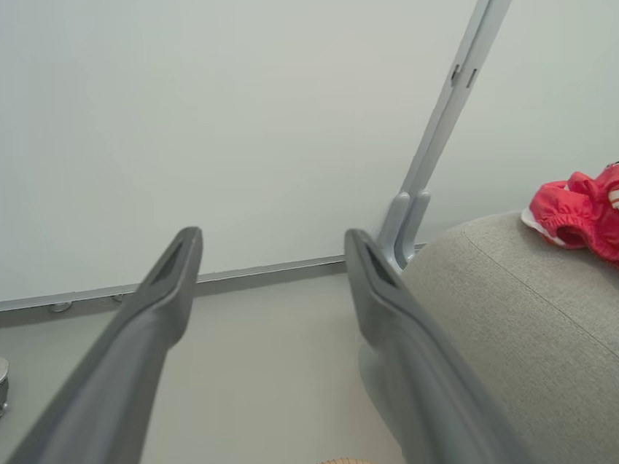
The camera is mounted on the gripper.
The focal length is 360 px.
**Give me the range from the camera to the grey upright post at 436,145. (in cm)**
75.6 cm

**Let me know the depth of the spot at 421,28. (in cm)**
57.5 cm

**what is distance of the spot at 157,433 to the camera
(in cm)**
47.8 cm

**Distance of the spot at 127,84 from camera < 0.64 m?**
Yes

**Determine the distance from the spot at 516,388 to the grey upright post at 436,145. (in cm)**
49.6 cm

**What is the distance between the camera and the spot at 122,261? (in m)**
0.546 m

